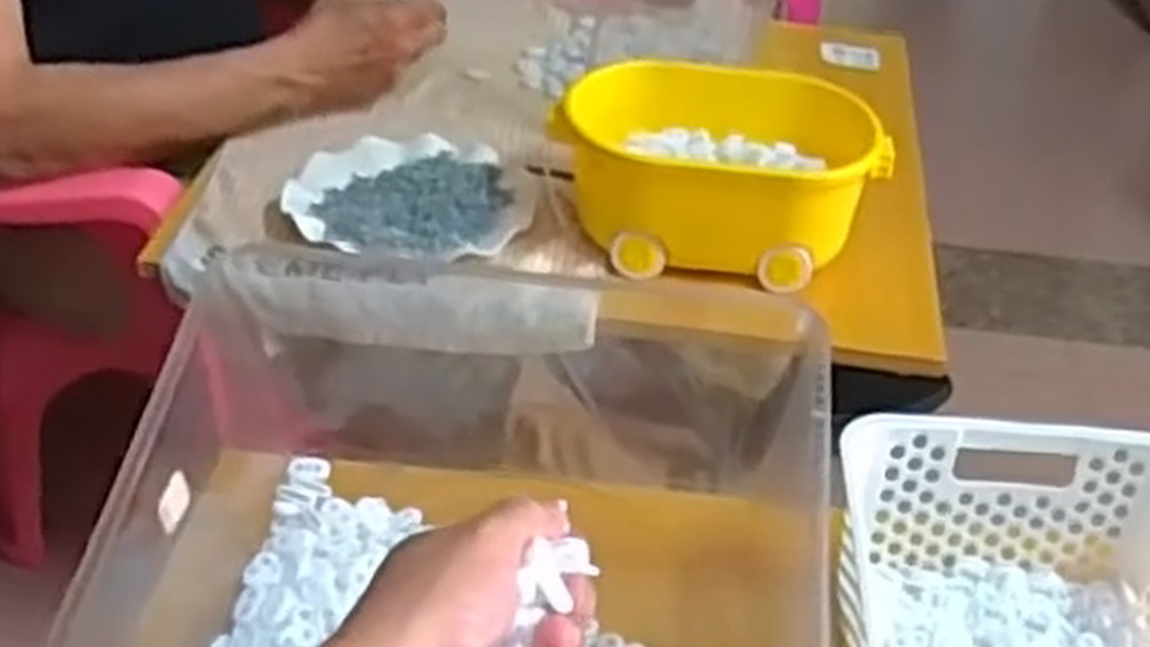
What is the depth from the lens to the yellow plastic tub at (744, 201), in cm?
98.2
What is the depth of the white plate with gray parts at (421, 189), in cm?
100.3
